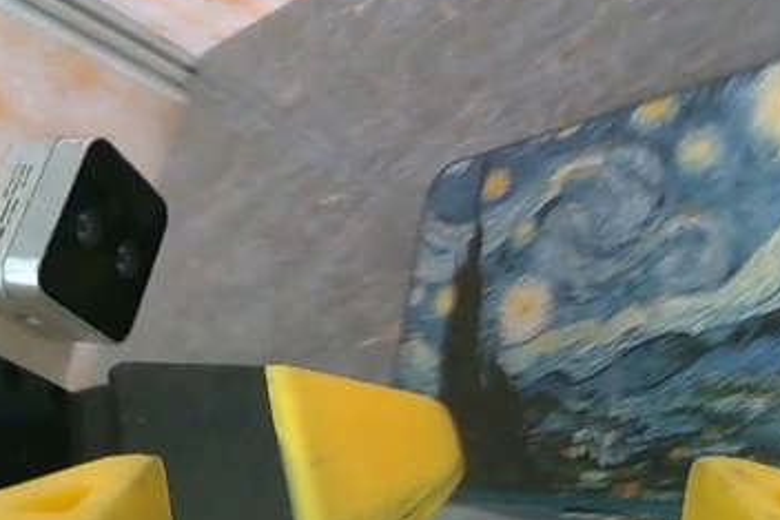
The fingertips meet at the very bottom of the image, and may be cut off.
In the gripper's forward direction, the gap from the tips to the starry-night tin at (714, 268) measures 5.3 inches.
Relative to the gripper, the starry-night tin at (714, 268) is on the right.
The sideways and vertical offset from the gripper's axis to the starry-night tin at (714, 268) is 3.1 inches to the right and 2.2 inches down.
